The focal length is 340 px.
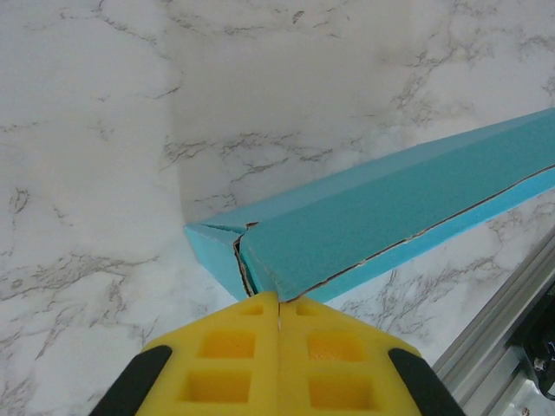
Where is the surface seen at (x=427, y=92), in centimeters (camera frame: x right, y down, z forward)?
(14.1, -10.6, 31.3)

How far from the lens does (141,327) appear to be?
0.664 feet

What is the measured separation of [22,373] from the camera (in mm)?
178

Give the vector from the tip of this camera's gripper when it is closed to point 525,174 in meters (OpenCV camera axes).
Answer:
(0.095, -0.042, 0.034)

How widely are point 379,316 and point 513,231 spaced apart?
7.61 inches

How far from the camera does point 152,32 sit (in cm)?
21.6

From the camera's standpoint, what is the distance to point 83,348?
7.46 inches

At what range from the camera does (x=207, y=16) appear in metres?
0.231

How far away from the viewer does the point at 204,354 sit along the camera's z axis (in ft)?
0.222

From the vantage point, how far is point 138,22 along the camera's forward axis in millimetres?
212

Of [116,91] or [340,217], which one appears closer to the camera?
[340,217]

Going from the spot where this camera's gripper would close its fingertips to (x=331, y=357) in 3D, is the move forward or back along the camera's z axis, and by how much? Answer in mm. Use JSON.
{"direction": "back", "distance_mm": 22}

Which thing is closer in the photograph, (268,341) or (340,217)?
(268,341)

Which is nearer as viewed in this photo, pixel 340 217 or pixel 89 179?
pixel 340 217

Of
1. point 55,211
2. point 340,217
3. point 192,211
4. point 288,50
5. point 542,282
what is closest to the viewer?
point 340,217

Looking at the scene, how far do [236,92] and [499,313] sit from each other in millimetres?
330

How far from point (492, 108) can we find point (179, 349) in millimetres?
399

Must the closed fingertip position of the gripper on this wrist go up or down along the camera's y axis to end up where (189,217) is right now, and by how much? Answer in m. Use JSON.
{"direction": "up", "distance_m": 0.023}

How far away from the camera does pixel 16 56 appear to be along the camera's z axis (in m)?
0.185

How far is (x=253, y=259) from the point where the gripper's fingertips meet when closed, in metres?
0.018

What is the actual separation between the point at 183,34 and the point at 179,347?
21.7 centimetres

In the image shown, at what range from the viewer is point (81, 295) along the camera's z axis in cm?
19.0

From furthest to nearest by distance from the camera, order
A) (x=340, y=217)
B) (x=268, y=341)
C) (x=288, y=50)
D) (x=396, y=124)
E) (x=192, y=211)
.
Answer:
(x=396, y=124), (x=288, y=50), (x=192, y=211), (x=340, y=217), (x=268, y=341)

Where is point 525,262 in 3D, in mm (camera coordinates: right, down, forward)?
(265, 59, 358)

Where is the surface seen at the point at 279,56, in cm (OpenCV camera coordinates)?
(0.2, -11.2, 25.2)

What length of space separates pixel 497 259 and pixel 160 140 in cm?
33.4

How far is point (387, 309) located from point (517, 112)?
27.1 centimetres
